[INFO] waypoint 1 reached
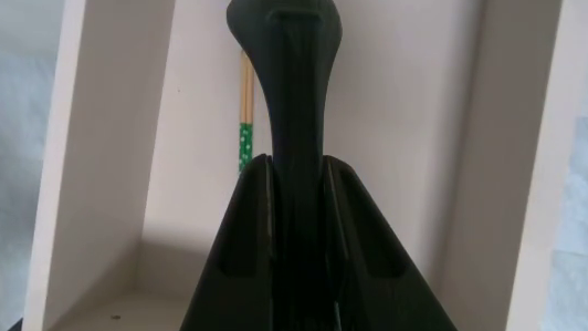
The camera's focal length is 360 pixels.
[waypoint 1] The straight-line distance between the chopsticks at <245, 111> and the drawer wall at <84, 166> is 7 inches.
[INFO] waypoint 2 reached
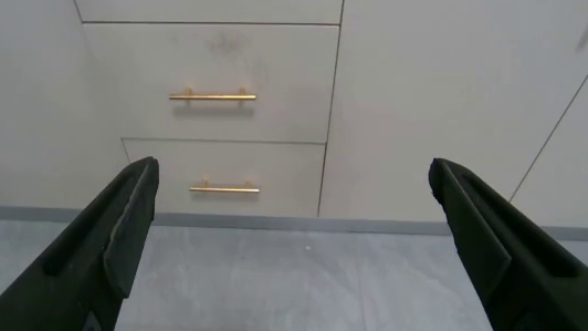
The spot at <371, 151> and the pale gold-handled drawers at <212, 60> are 15 inches apart.
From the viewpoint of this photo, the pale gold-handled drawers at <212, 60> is 26 inches away.
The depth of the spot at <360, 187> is 34 inches.
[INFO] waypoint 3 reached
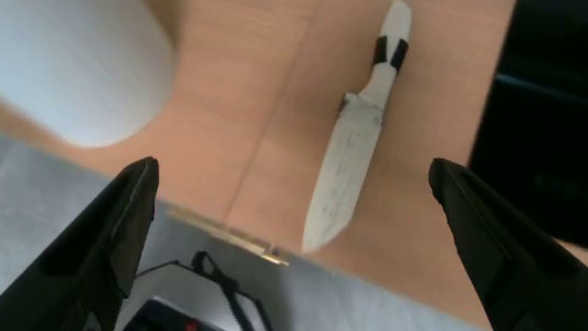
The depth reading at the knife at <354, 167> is 14 inches.
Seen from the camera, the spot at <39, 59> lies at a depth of 10 inches.
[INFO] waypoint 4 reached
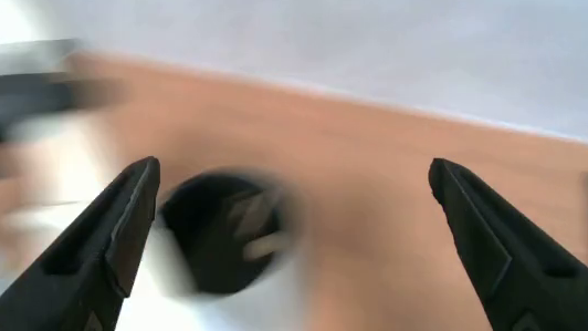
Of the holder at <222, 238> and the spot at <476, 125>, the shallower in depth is the holder at <222, 238>.
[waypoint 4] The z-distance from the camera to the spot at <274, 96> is 34 inches.
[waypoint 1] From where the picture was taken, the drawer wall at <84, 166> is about 12 inches away.
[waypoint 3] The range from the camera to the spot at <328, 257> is 14 inches.
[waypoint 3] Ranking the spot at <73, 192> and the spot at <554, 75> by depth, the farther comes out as the spot at <73, 192>.
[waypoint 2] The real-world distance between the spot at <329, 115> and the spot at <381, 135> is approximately 5 inches.
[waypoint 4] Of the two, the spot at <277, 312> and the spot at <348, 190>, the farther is the spot at <348, 190>.
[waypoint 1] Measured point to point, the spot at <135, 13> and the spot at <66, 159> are 6 inches apart.
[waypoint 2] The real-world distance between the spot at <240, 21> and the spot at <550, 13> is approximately 19 inches.
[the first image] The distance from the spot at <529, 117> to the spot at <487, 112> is 3 inches.
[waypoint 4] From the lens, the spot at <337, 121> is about 30 inches away.
